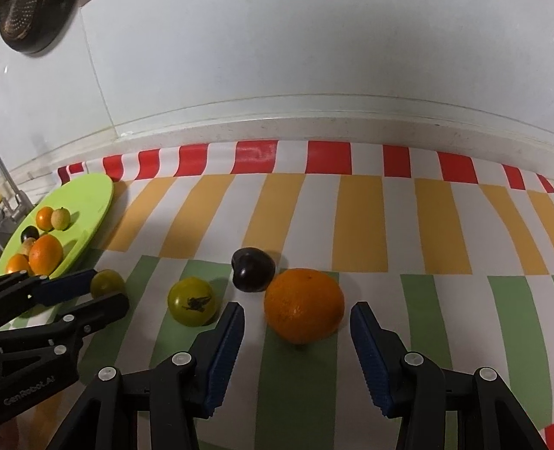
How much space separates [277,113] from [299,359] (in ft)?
0.723

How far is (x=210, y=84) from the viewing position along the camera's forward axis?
24.1 centimetres

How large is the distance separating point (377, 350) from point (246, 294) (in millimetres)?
96

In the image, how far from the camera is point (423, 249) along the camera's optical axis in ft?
0.530

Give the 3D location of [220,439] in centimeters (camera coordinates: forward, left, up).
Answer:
(9.6, 3.0, -10.4)

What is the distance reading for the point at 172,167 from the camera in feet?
0.920

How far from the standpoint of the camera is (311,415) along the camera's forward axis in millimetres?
102

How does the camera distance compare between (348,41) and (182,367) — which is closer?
(182,367)

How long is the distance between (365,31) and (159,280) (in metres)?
0.265

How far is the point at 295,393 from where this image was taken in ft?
0.365

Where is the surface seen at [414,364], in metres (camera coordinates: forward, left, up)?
(0.066, -0.042, -0.043)

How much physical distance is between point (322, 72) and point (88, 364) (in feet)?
1.002

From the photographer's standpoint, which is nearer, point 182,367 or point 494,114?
point 182,367

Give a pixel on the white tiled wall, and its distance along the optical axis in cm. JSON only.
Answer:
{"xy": [293, 48], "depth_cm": 20.5}

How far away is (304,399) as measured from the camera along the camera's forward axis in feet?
0.355

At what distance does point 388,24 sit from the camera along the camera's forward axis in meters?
0.169

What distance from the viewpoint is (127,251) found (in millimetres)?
201

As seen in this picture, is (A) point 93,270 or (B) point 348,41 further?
(B) point 348,41

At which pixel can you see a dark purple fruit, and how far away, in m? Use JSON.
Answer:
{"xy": [251, 274], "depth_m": 0.146}
